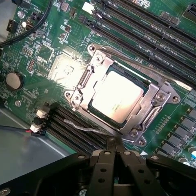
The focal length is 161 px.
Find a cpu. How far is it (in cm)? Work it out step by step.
Position in the image: (115, 98)
Endpoints: (106, 115), (128, 79)
Size in the image = √((128 - 106)² + (115 - 79)²) = 42 px
Real size ≈ 4.2 cm
Depth = focal length × real size / size in the image = 161 × 4.2 / 42 = 16.1 cm
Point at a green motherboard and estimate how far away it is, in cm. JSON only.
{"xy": [44, 53], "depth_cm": 17.6}
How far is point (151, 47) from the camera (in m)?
0.14
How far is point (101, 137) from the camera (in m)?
0.17
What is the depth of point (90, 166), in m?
0.10
